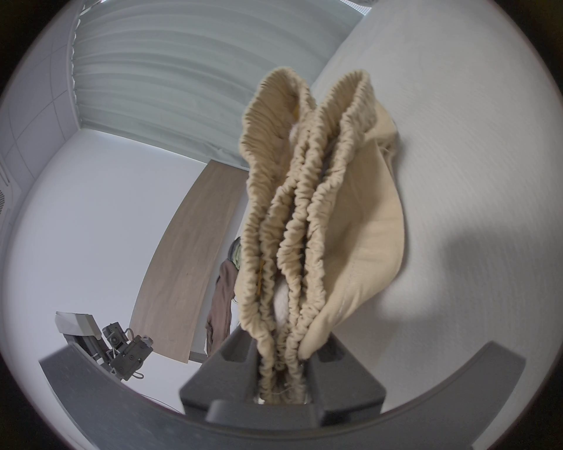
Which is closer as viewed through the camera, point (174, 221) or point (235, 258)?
point (235, 258)

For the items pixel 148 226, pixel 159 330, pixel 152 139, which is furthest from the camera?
pixel 152 139

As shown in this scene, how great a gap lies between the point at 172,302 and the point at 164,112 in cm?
140.6

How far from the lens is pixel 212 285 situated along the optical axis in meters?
0.841

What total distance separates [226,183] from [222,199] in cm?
17.7

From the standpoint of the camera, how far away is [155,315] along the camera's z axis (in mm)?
629

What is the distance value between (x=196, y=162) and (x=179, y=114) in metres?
0.458

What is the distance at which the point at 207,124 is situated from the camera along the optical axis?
39.00 inches

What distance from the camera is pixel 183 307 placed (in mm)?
715

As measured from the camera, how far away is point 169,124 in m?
0.944

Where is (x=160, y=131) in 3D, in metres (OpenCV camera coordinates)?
(-1.065, -0.828, 0.985)

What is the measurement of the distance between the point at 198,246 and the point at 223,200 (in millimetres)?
403

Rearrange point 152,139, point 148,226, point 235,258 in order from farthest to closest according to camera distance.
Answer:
point 152,139
point 148,226
point 235,258

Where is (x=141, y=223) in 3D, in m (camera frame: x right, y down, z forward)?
(-0.986, -0.013, 0.844)

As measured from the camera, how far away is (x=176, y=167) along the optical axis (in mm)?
1149

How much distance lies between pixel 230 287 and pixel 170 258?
70.4 centimetres

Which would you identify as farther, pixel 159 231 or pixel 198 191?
pixel 198 191

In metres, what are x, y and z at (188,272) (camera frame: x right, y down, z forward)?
(-0.561, 0.282, 0.815)

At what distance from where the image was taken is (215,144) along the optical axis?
1.151m

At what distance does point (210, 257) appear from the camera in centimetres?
90.6

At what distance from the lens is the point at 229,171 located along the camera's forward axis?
4.172 ft

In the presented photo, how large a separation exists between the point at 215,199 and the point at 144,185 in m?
0.642

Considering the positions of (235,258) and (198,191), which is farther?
(198,191)
